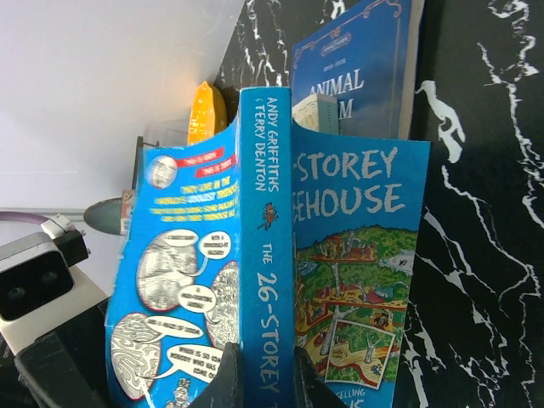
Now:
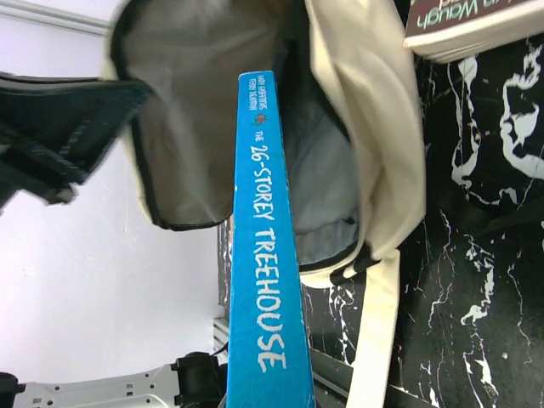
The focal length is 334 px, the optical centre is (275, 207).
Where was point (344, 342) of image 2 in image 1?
out of view
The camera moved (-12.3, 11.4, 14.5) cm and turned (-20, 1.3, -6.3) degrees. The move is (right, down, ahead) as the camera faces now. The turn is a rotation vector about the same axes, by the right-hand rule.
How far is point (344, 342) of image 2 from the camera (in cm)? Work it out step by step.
Same point in image 1: out of view, so can't triangulate
Depth by eye: about 39.3 cm
